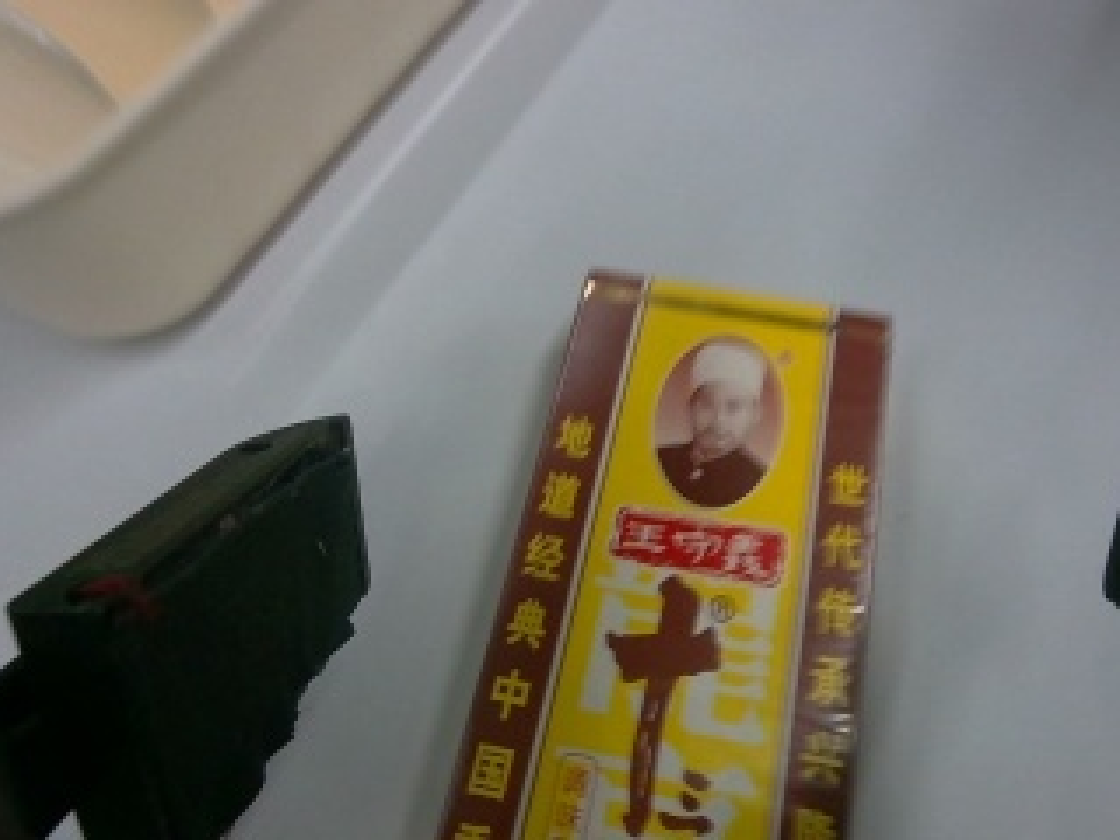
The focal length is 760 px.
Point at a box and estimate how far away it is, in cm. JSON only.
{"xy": [666, 726], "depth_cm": 11.4}
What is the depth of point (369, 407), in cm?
16.1
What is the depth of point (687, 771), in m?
0.11
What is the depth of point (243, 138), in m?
0.15
